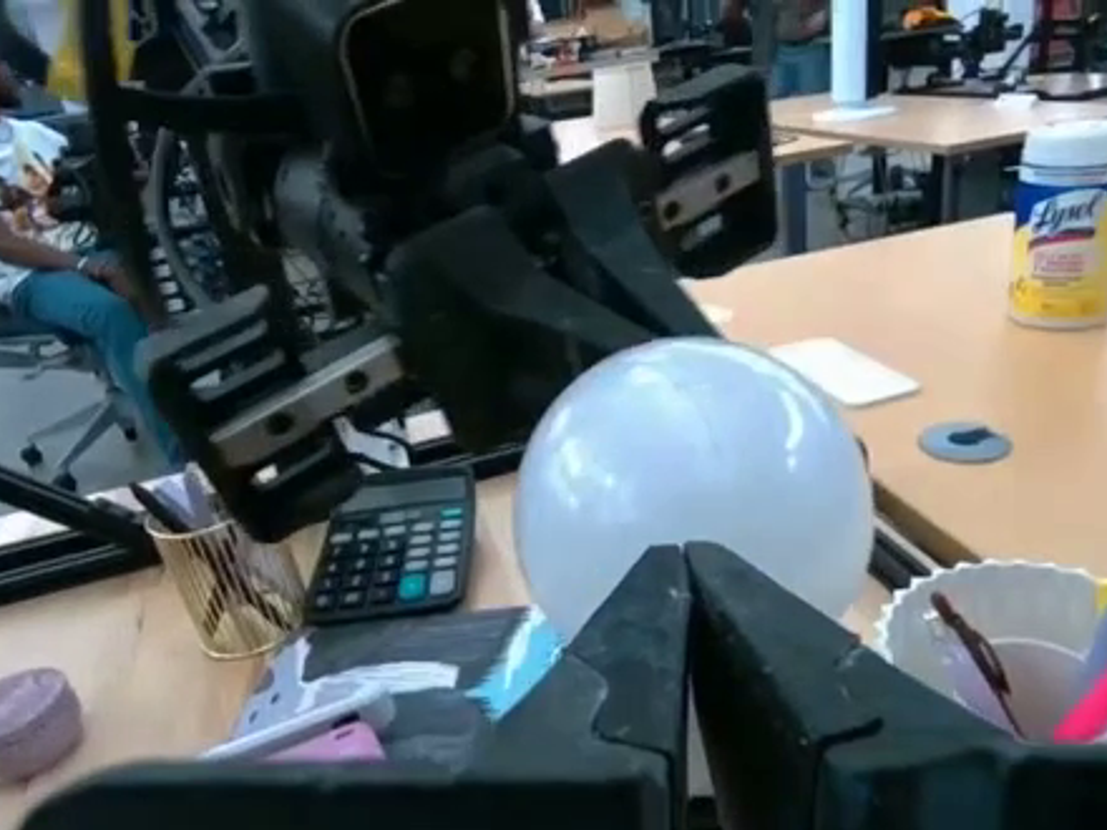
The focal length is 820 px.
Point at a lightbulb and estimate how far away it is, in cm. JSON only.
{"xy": [693, 448], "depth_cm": 13.4}
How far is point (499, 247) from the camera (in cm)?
18.4
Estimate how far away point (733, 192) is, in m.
0.248
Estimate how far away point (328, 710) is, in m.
0.440
